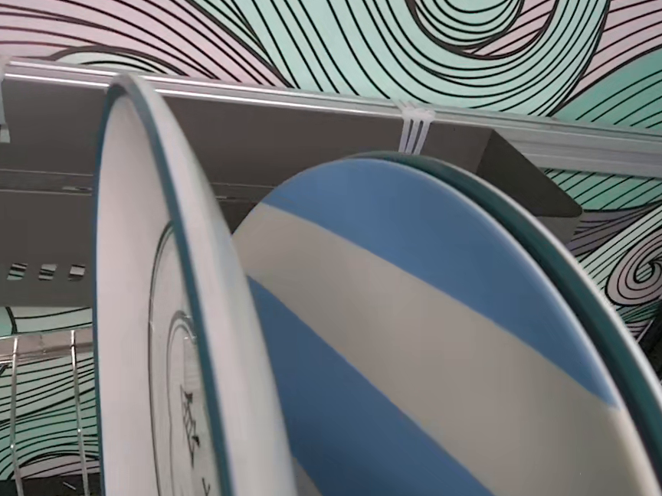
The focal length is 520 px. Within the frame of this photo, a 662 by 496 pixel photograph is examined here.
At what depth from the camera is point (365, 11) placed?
1.181 ft

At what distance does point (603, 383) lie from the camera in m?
0.085

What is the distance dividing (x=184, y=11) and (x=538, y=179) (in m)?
0.249

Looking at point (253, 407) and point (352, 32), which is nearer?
point (253, 407)

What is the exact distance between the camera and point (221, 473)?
0.064 metres

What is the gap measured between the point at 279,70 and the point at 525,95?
0.199 meters

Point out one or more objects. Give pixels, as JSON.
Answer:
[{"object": "white teal-rimmed plate", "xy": [165, 360]}, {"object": "blue-striped plate", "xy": [452, 438]}]

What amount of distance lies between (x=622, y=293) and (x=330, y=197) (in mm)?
540

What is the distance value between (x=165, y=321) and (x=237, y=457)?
0.296 feet

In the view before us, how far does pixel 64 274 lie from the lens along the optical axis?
23.6 centimetres

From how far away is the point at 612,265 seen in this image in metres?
0.562

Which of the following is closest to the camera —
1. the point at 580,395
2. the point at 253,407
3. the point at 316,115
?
the point at 253,407

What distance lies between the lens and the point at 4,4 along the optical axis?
0.992 feet

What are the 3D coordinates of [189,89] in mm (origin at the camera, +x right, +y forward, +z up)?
(-92, 329, 96)

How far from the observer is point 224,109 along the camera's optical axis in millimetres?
332

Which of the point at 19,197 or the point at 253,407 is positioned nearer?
the point at 253,407

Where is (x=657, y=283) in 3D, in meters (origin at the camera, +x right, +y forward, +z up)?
(0.353, 0.592, -0.037)

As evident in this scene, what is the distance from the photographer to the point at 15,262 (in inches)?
8.85
